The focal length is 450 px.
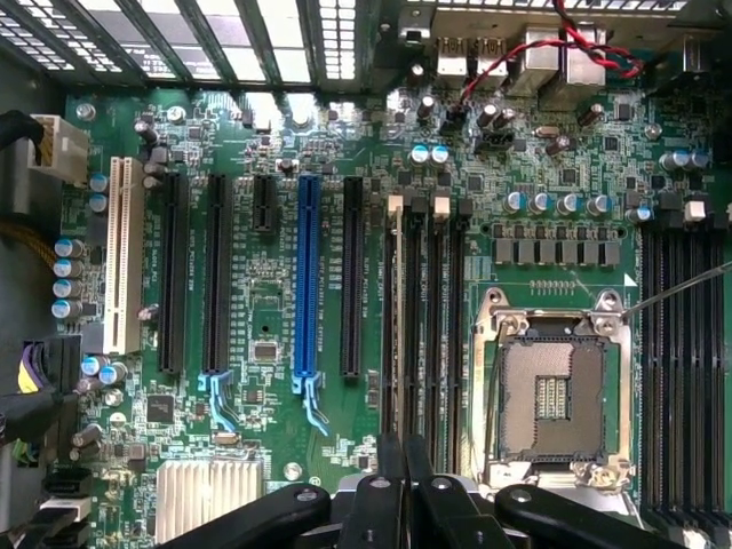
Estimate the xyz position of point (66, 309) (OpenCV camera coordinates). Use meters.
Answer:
(-0.132, 0.013, 0.198)

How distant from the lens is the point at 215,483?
20.2 cm

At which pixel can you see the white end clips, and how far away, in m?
[397, 205], 0.195 m

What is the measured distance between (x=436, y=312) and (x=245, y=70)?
0.139 meters

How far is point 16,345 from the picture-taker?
0.623ft

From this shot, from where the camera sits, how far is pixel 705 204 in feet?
0.704

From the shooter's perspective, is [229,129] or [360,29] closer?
[360,29]

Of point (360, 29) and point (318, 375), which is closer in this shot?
point (360, 29)

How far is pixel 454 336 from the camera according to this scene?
0.211 metres

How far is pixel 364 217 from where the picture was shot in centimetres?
21.2

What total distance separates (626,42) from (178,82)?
20.4 cm

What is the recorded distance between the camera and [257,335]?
210mm

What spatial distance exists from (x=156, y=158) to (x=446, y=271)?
0.145 metres

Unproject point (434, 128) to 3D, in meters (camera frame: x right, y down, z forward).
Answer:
(0.033, -0.072, 0.215)

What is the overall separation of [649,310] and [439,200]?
0.113m

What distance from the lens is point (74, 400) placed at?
199 millimetres

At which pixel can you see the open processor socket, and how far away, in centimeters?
[554, 395], 21.2 centimeters

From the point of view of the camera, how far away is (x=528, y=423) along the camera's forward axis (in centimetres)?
21.0

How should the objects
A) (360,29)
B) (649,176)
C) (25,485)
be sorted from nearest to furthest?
(360,29) → (25,485) → (649,176)
